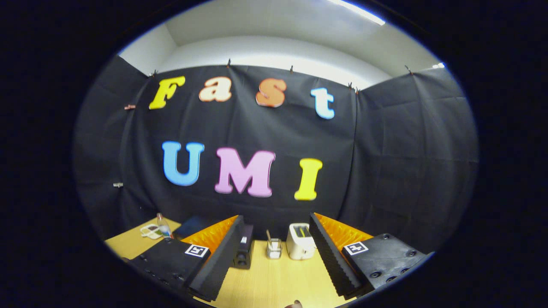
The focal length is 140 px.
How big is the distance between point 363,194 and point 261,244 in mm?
748

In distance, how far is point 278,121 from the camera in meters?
0.78

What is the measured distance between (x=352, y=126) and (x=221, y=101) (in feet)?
2.98

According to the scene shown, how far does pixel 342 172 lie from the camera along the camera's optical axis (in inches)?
34.30

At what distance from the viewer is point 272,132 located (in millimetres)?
775

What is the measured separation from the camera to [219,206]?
751mm

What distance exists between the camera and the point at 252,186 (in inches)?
30.12

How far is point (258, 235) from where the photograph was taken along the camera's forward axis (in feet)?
2.57

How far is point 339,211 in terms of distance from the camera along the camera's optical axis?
0.88 m

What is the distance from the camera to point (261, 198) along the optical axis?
2.567ft

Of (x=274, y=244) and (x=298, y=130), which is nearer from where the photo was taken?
(x=274, y=244)

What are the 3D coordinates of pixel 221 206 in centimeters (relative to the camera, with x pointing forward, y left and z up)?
(75.4, 34.8, -36.3)

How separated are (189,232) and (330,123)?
108.1 cm

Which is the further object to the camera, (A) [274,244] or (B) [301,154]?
(B) [301,154]

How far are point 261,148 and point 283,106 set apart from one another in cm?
31.8

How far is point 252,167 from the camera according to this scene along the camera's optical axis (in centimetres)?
76.1

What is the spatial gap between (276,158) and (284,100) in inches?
16.27

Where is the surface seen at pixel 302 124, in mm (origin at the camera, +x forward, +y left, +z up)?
(810, -149, 219)

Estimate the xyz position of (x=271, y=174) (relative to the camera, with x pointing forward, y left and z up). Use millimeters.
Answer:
(784, 36, -120)

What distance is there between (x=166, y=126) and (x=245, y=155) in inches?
23.92
